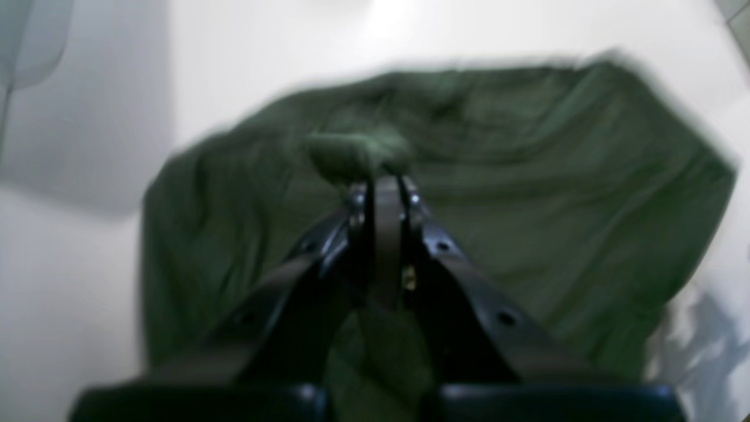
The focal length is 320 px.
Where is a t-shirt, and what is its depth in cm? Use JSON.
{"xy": [527, 205], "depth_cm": 33.6}
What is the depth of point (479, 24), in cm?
39.7
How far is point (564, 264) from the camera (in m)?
0.315
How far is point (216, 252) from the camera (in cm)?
27.6
